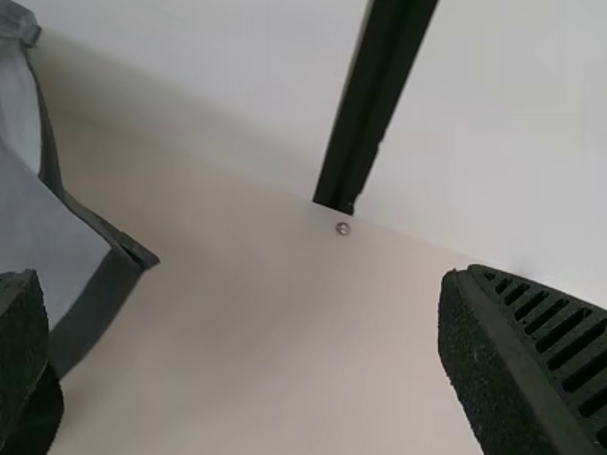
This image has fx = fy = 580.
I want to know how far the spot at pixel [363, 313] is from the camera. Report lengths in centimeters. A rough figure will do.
47 centimeters

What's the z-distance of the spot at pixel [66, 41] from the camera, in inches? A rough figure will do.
19 inches

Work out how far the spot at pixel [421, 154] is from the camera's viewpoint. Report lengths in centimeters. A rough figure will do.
46 centimeters

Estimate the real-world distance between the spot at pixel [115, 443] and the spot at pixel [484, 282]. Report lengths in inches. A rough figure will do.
13 inches

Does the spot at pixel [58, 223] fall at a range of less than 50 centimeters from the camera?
yep

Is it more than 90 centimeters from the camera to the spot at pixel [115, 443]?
nope

